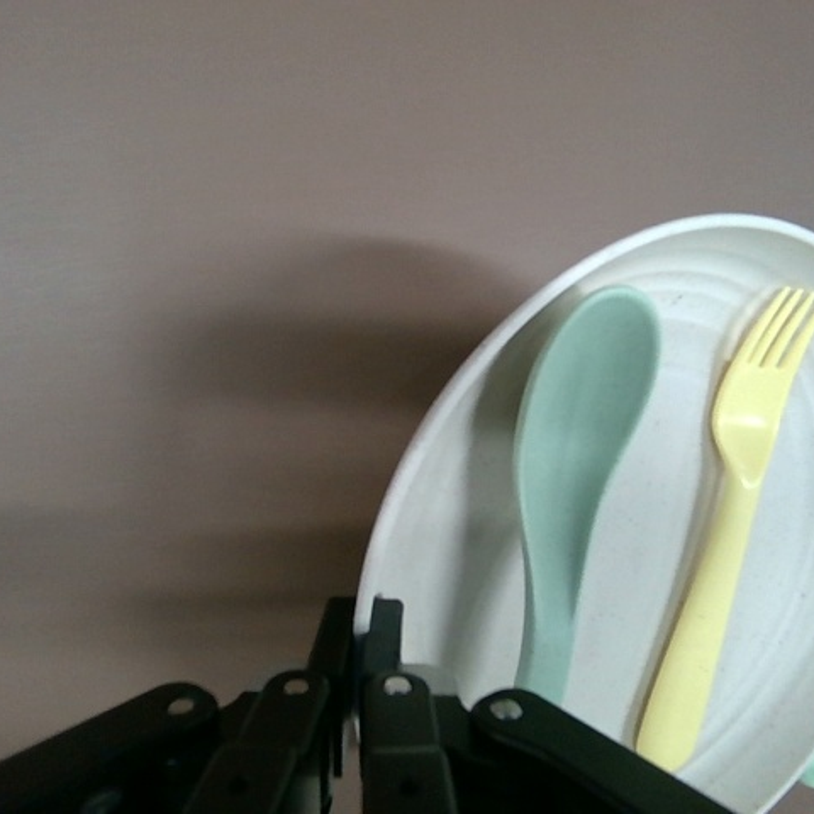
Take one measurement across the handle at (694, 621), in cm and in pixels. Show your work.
Real span ≈ 1.6 cm
Opposite edges: (679, 617), (724, 631)
Span in the image = sqrt((724 - 679)^2 + (631 - 617)^2) = 47 px
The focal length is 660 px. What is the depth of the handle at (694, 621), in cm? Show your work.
Depth = focal length * real span / span in the image = 660 * 1.6 / 47 = 22.5 cm
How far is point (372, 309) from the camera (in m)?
0.24
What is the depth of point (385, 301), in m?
0.25
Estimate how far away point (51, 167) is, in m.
0.21
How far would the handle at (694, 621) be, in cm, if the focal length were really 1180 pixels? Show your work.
Depth = focal length * real span / span in the image = 1180 * 1.6 / 47 = 40.2 cm
